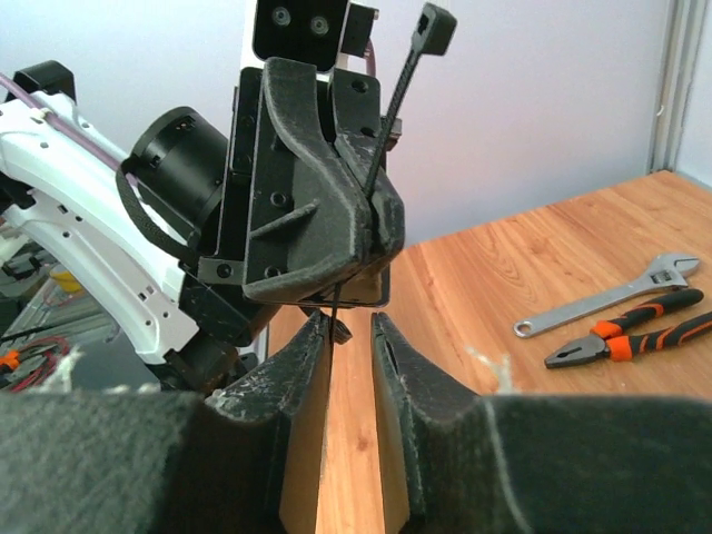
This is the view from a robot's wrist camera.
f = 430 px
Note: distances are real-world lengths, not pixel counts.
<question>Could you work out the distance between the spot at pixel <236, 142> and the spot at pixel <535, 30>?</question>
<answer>617 millimeters</answer>
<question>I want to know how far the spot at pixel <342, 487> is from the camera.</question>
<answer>438 millimeters</answer>
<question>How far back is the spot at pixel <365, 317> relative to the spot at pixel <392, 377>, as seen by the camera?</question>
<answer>544 millimeters</answer>
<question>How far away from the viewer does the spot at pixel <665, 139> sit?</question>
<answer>725 millimeters</answer>
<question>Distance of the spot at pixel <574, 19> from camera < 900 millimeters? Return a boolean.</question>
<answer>true</answer>
